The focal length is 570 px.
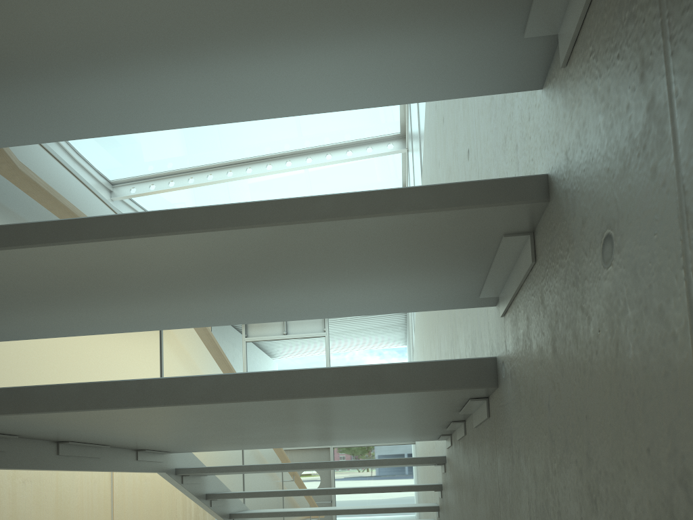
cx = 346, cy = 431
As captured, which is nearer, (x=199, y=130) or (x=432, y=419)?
(x=432, y=419)

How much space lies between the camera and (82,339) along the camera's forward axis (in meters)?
2.41

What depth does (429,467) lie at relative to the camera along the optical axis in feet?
18.0

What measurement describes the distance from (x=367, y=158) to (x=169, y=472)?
22.4 feet

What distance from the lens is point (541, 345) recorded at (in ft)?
2.85

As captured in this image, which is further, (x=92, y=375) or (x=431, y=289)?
(x=92, y=375)

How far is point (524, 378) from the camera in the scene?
1.00 m

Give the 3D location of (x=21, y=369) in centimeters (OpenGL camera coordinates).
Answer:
(-114, 22, -201)

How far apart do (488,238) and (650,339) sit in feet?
1.53

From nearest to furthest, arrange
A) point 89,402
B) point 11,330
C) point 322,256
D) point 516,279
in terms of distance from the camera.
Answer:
1. point 322,256
2. point 516,279
3. point 11,330
4. point 89,402

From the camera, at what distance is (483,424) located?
5.08ft

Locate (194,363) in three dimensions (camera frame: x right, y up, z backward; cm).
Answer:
(-98, 44, -370)

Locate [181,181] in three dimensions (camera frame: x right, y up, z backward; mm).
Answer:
(-2473, 3766, -8628)

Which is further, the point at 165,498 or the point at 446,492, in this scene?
the point at 165,498

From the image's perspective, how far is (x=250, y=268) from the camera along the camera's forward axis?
0.97 metres

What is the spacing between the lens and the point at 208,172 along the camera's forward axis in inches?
338

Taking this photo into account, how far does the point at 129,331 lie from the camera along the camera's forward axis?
1330 mm

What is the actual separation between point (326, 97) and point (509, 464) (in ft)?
2.47

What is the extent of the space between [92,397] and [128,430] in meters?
0.52

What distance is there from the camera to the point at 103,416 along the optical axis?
149cm

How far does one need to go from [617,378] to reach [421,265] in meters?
0.51

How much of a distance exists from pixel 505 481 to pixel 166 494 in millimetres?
10249

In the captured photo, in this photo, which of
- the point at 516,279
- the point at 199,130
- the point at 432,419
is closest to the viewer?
the point at 516,279
